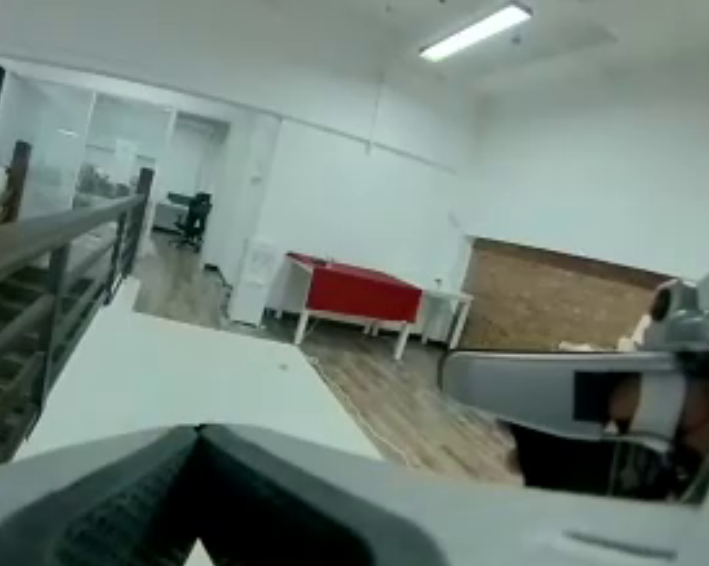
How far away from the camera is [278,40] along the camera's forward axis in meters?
3.588

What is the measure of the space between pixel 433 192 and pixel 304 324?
2317mm

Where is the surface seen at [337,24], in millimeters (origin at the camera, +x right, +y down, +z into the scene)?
(-4, -2778, 3834)

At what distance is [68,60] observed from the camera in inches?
105.97

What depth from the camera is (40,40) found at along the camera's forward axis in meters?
2.496

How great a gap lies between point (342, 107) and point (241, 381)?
12.579 ft

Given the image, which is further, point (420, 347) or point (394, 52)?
point (420, 347)

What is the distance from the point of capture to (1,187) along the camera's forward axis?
8.496 feet

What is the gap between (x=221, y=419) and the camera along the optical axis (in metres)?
0.672

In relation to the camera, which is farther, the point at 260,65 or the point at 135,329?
the point at 260,65

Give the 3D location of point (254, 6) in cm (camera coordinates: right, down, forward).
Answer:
(-82.3, -285.7, 339.1)

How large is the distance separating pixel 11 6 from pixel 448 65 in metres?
4.890

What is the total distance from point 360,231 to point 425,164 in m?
1.125

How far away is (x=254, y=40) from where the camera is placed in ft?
11.419

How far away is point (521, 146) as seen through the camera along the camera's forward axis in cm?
438.3

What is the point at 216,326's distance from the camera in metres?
3.373

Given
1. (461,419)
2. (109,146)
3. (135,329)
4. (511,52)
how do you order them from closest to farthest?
(135,329), (461,419), (511,52), (109,146)

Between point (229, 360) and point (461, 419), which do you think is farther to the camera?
point (461, 419)

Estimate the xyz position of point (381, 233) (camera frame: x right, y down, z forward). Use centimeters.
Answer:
(31.8, -55.4, 461.6)

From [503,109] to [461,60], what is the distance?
2.549ft

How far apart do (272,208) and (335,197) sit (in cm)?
70.5

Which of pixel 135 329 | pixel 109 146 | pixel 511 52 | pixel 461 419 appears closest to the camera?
pixel 135 329

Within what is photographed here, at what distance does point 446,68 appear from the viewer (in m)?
4.455
